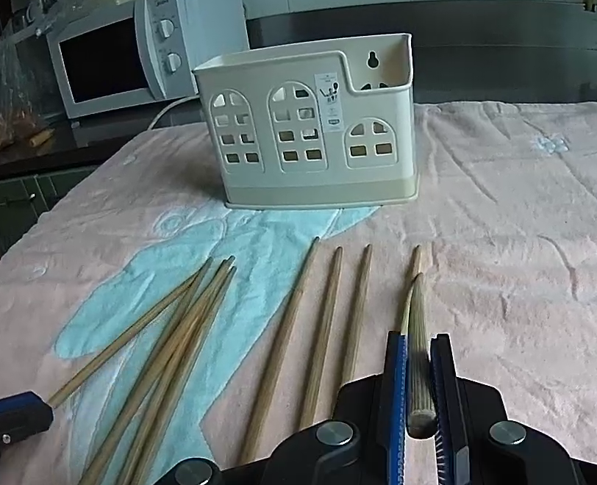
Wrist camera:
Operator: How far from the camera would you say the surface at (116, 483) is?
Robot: 22.7 cm
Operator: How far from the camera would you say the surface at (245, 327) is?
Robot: 31.6 cm
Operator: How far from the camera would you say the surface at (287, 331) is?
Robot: 29.8 cm
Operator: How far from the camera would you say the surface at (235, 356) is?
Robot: 29.5 cm
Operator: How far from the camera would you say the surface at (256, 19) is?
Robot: 113.3 cm
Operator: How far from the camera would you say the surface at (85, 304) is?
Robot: 37.6 cm
